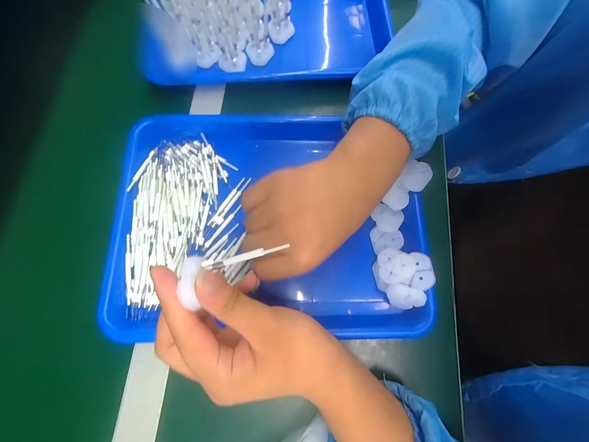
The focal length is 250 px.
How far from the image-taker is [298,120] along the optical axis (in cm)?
30.4

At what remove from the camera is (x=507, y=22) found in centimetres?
21.8

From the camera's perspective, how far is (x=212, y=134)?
31.2 centimetres

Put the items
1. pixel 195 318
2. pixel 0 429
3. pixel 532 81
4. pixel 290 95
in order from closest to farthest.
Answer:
pixel 195 318, pixel 532 81, pixel 290 95, pixel 0 429

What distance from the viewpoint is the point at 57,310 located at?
0.815 m

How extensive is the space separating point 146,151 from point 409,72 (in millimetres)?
297

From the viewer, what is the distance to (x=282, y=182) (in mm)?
205

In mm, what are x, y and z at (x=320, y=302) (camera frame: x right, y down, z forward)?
(30, 92, 283)

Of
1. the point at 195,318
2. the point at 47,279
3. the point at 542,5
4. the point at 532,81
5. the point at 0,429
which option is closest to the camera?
the point at 195,318

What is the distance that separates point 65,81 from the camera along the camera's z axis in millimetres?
689

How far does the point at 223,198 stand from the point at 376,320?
21.5cm

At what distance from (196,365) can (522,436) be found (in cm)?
28.2

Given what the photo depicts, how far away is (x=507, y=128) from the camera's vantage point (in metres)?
0.273

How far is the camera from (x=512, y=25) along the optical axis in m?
0.216

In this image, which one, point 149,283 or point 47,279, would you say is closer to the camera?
point 149,283

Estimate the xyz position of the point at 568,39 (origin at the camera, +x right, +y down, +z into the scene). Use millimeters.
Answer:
(222, -147, 204)

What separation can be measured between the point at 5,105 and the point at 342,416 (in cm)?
100.1

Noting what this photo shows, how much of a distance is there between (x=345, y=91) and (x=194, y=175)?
0.235m

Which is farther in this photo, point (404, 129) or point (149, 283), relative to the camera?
point (149, 283)

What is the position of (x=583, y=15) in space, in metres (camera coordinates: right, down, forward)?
(0.220, -0.156, 0.191)

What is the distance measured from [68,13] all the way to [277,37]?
0.616m

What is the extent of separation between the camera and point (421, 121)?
218mm

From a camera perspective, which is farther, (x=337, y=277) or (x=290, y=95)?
(x=290, y=95)
